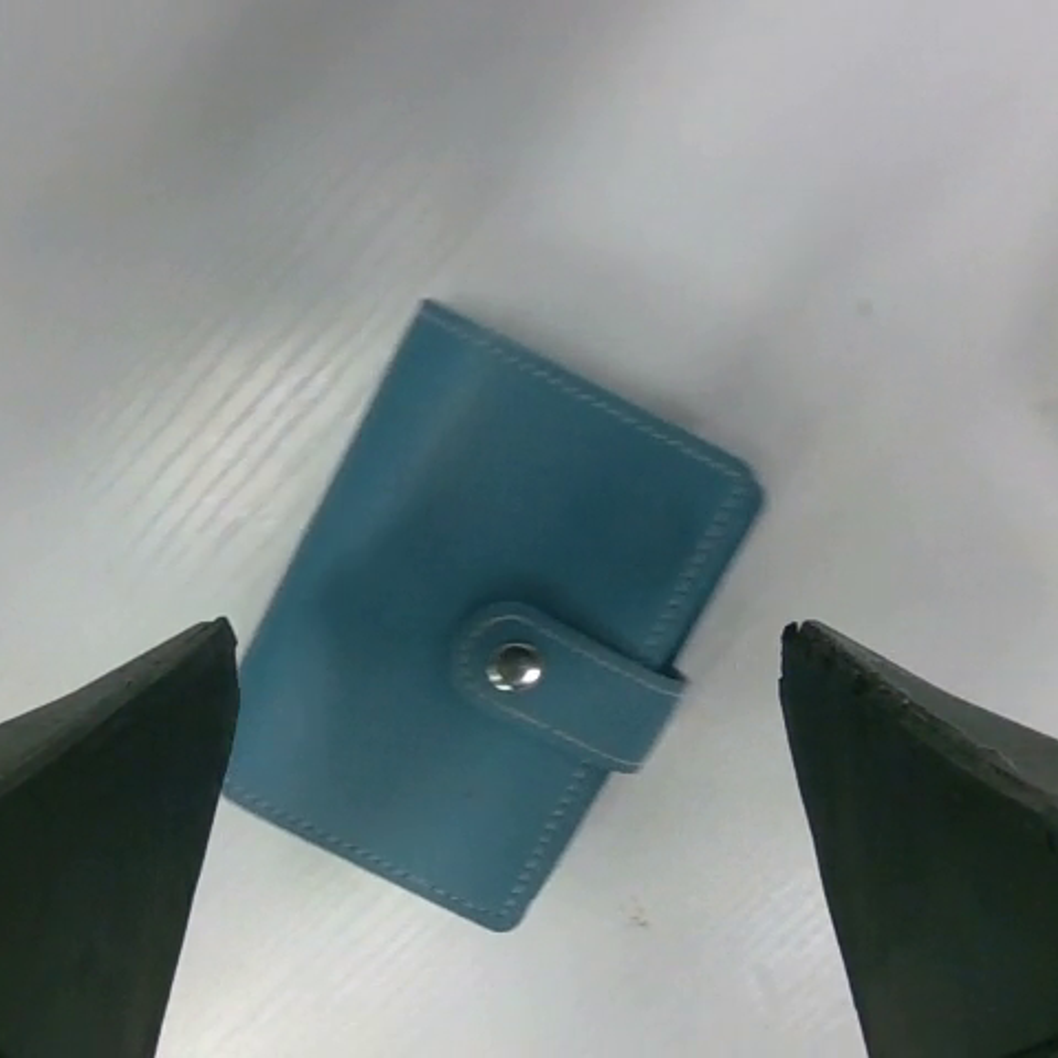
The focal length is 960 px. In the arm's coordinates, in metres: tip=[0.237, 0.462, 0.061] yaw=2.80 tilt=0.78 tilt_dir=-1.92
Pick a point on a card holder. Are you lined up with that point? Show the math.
Card holder: at (490, 739)
Where the gripper would land if lowered vertically: (507, 607)
Gap right in the picture ~ -0.003 m
Gap up in the picture ~ -0.027 m
Picture right, in the arm's axes = (cos(yaw), sin(yaw)) = (cos(2.80), sin(2.80)) = (-0.942, 0.335)
Picture up, in the arm's axes = (-sin(yaw), cos(yaw)) = (-0.335, -0.942)
Move = gap right * picture right + gap up * picture up = -0.003 * (-0.942, 0.335) + (-0.027) * (-0.335, -0.942) = (0.012, 0.024) m
Target = tip + move = (0.237, 0.462) + (0.012, 0.024) = (0.249, 0.486) m
Distance to move = sqrt(0.012**2 + 0.024**2) = 0.027 m
Lined up (within 0.02 m)? 0.027 >= 0.02, so no
